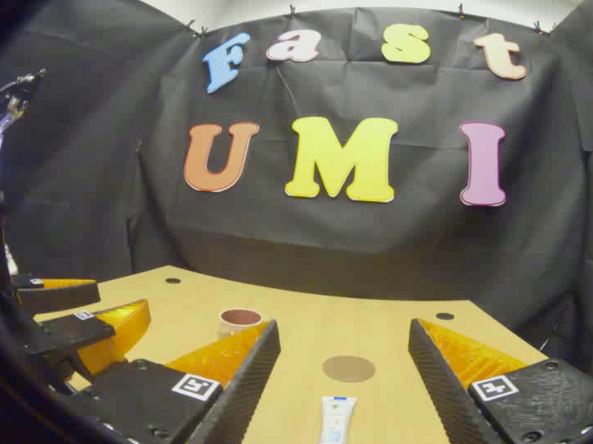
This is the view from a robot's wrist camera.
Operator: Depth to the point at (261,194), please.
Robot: 91.4 centimeters
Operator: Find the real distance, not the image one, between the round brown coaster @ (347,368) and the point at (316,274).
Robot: 45.5 centimeters
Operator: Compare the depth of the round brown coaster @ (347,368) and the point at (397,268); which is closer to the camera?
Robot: the round brown coaster @ (347,368)
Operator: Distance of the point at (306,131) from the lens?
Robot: 88.7 centimeters
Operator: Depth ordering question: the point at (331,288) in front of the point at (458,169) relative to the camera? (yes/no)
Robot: no
